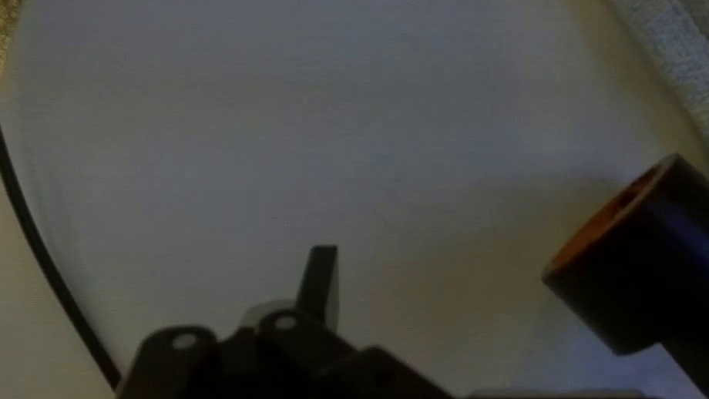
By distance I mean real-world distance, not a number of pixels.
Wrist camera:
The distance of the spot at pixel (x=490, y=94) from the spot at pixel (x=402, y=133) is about 33 millimetres.
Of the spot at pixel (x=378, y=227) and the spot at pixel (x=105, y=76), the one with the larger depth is the spot at pixel (x=105, y=76).
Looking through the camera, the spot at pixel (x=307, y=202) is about 219 millimetres away.
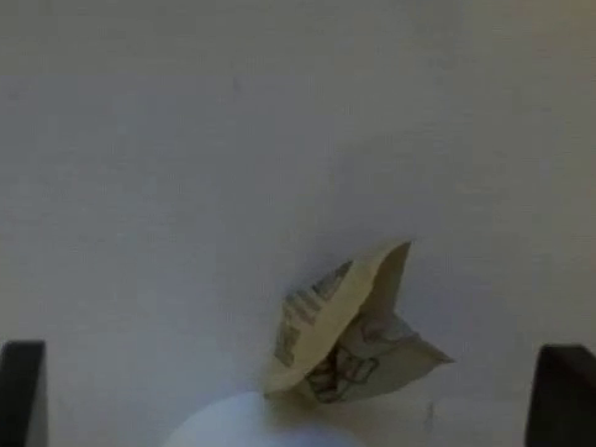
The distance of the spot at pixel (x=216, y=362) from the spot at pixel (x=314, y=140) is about 63 millimetres.
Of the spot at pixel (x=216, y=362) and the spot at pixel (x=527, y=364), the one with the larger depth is the spot at pixel (x=527, y=364).
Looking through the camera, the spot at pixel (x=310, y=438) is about 229 millimetres away.
